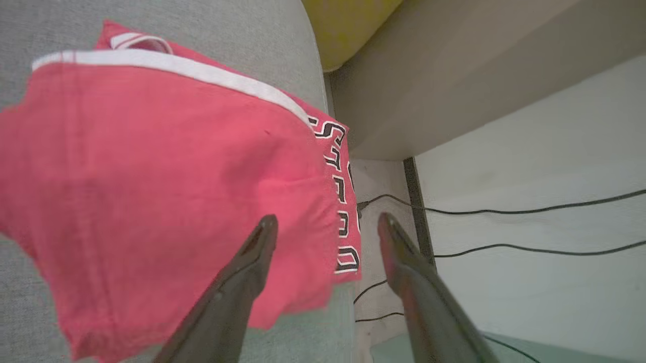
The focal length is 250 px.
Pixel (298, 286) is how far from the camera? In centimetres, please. The range from the camera to pixel (298, 286) is 17.7 centimeters.
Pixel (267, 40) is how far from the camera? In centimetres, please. The range from the camera to pixel (267, 40) is 25.4 centimeters.
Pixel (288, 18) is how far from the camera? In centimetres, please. The range from the camera to pixel (288, 18) is 28.4 centimeters.
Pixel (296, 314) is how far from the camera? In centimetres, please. The range from the camera to pixel (296, 314) is 20.4 centimeters.
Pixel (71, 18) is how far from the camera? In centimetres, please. The range from the camera to pixel (71, 18) is 15.9 centimeters.
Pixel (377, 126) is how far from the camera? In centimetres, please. The range from the camera to pixel (377, 126) is 55.2 centimeters.
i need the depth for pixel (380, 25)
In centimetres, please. The camera depth at pixel (380, 25) is 47.4 centimeters.
